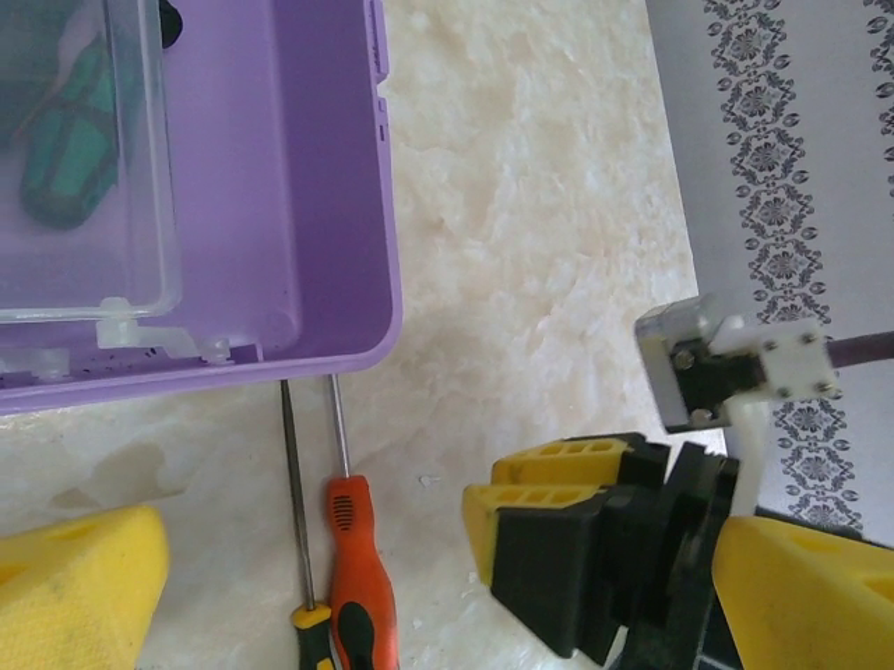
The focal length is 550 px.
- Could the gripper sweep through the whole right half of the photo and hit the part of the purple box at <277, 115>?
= no
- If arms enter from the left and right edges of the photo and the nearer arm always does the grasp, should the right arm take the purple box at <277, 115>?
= no
